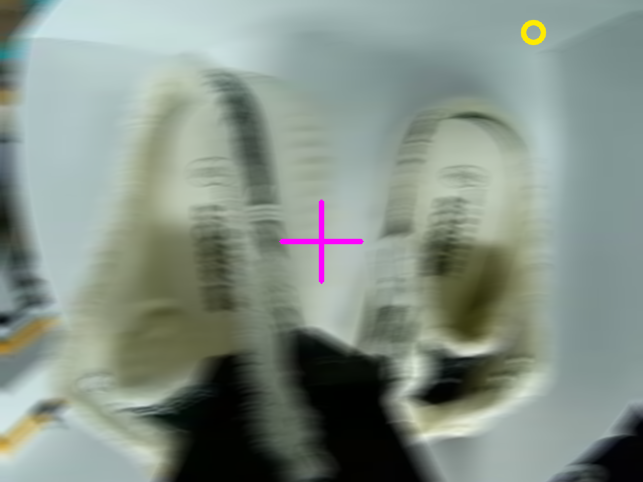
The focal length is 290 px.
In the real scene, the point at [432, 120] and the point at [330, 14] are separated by 0.104 metres, point to point.
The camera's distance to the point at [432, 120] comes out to 0.132 metres.
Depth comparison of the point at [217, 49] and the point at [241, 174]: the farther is the point at [217, 49].
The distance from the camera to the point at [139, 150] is 0.091 metres.
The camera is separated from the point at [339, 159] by 0.183 metres.
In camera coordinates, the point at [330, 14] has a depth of 0.149 metres.
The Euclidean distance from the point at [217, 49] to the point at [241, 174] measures 0.159 metres.
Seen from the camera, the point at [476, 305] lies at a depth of 0.168 metres.
